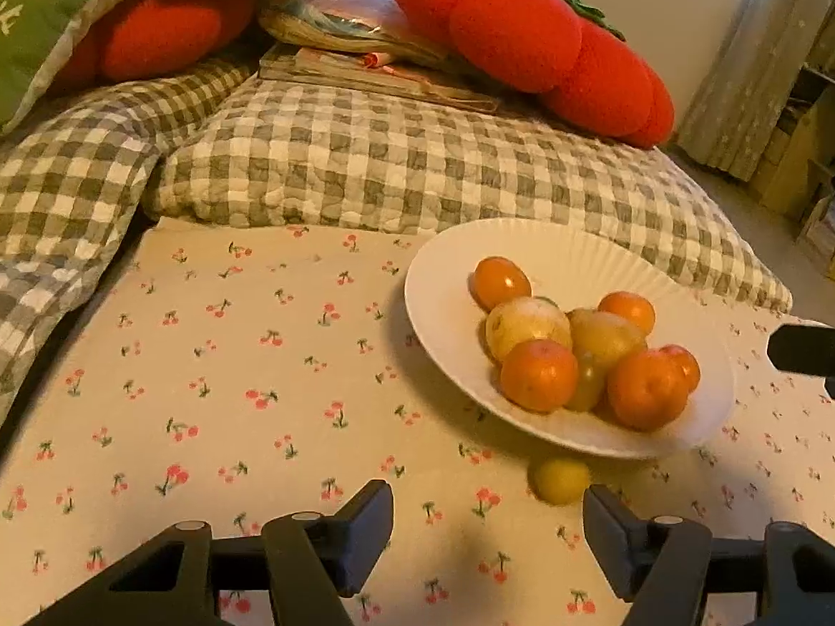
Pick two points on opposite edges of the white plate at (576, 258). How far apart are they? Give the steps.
Actual size ≈ 20.5 cm
Opposite edges: (410, 264), (730, 411)
Size in the image = √((730 − 410)² + (411 − 264)²) = 352 px
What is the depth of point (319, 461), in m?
0.25
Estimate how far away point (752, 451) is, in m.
0.34
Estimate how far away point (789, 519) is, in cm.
30.3
